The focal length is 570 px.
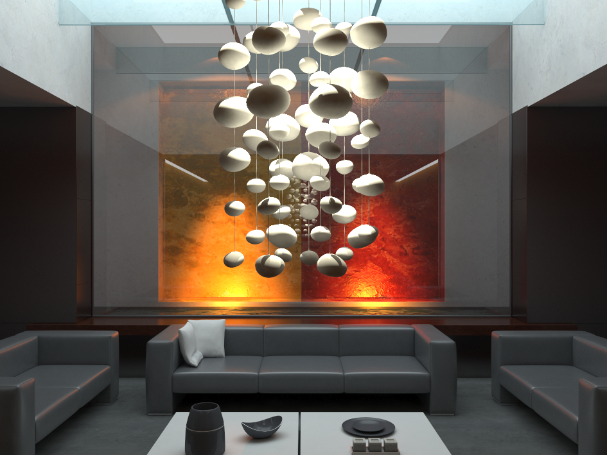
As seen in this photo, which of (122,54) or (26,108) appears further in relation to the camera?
(122,54)

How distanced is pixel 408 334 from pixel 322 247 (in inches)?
63.0

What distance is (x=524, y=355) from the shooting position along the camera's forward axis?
17.4 feet

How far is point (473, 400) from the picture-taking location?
546 centimetres

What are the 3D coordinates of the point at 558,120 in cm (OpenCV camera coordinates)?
(281, -118, 631)

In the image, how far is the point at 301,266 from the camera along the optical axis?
6.77 meters

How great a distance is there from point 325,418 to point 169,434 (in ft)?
3.97

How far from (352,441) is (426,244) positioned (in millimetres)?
3256

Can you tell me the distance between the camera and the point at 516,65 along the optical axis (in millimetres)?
6660

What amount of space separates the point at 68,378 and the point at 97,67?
12.4 ft

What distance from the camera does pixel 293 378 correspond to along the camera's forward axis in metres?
4.99

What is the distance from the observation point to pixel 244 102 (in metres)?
2.12

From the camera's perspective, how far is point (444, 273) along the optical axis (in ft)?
22.2

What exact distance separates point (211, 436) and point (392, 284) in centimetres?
357

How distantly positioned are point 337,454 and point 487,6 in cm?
463

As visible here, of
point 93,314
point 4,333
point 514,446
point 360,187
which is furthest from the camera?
point 93,314

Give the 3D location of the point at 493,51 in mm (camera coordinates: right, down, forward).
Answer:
(2258, -2098, 6786)

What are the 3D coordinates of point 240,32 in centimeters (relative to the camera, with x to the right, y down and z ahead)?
(-75, -232, 678)

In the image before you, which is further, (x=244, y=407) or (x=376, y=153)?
(x=376, y=153)

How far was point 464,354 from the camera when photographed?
6300 mm

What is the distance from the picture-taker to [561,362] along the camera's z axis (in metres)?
5.30

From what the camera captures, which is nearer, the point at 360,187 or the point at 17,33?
the point at 360,187

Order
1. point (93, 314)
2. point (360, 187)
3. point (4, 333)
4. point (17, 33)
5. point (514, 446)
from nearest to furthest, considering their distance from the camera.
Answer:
point (360, 187) < point (514, 446) < point (17, 33) < point (4, 333) < point (93, 314)
